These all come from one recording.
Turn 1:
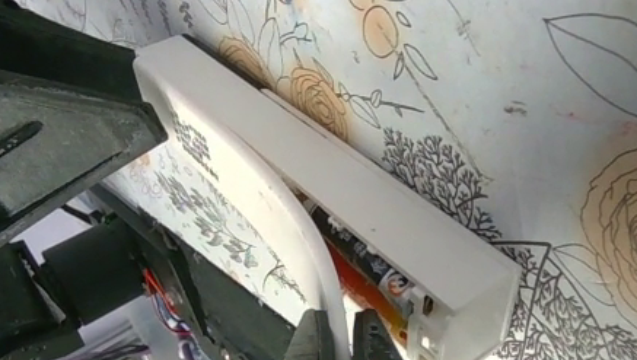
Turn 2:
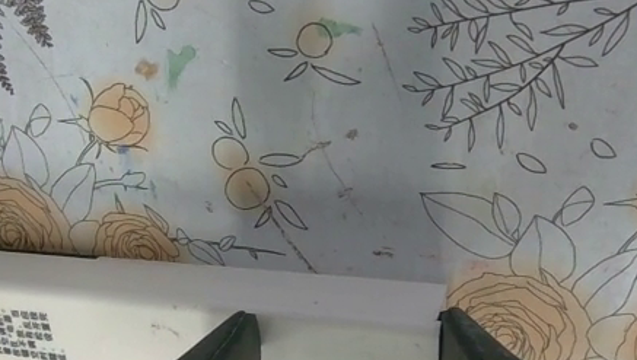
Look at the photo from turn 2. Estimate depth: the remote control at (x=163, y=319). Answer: 15.0 cm
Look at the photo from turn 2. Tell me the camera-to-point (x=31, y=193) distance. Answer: 18.8 cm
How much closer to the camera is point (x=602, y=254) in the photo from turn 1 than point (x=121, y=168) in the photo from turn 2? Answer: 6.0 cm
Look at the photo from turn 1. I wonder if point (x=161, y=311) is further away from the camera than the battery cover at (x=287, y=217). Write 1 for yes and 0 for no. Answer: 1
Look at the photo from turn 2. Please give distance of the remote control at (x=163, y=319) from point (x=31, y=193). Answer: 6.6 cm
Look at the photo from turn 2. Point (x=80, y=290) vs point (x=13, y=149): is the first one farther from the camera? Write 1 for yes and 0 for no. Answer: 0
